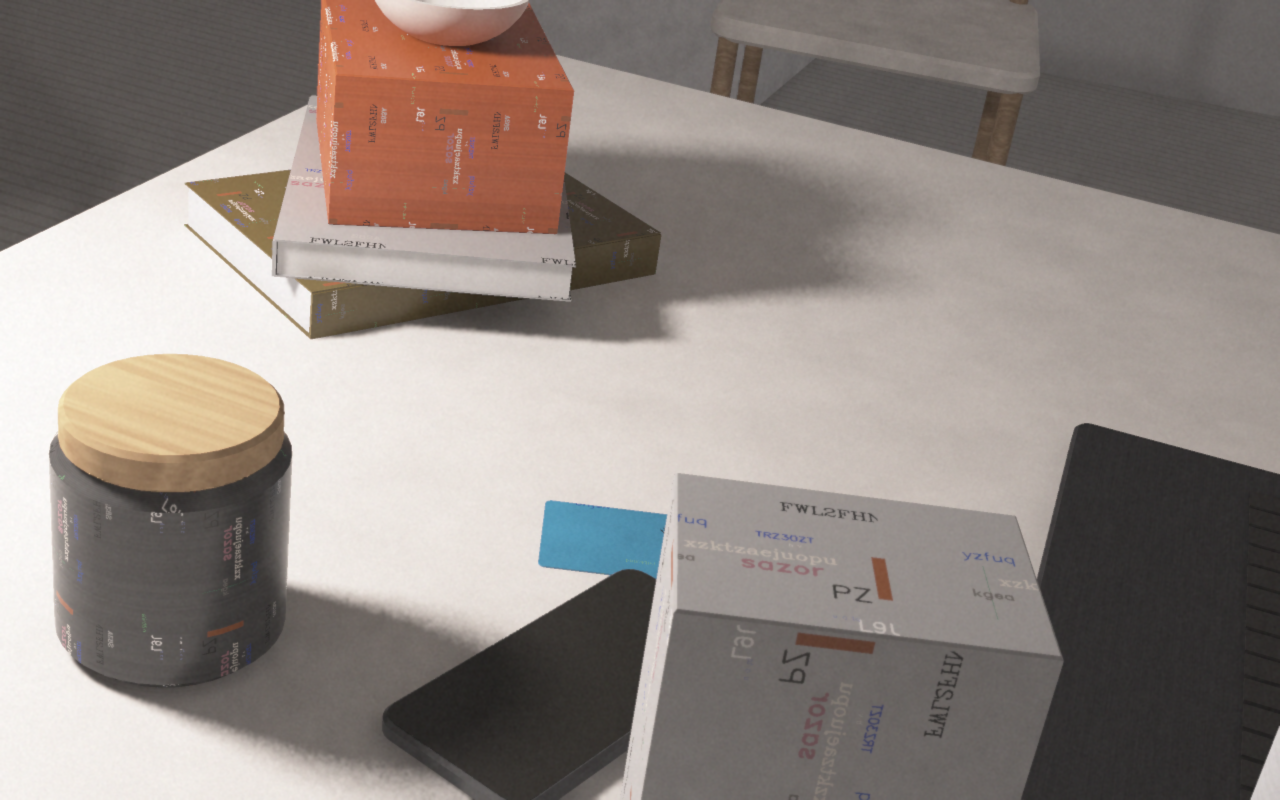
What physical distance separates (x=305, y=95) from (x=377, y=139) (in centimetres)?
233.0

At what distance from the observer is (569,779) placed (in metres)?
0.599

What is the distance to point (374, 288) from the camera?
89.2cm

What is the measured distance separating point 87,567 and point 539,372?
328 millimetres

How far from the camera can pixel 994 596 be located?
432mm

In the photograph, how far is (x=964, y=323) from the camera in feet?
3.322

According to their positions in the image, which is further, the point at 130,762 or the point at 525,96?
the point at 525,96

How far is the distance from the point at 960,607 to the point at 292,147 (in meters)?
0.790

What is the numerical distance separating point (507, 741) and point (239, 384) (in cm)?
16.4

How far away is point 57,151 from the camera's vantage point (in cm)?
272.6

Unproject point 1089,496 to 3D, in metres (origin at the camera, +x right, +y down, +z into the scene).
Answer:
(0.218, 0.047, 0.821)

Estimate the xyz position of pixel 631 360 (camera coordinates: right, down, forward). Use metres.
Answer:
(-0.005, -0.021, 0.910)

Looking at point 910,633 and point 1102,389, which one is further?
point 1102,389

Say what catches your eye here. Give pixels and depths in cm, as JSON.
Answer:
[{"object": "phone", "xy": [536, 699], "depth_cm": 63.4}, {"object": "box", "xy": [440, 126], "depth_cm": 88.1}]

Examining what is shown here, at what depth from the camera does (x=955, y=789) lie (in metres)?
0.432

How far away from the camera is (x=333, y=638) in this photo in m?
0.663

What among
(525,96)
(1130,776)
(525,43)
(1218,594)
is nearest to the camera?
(1130,776)

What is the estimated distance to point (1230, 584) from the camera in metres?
0.766
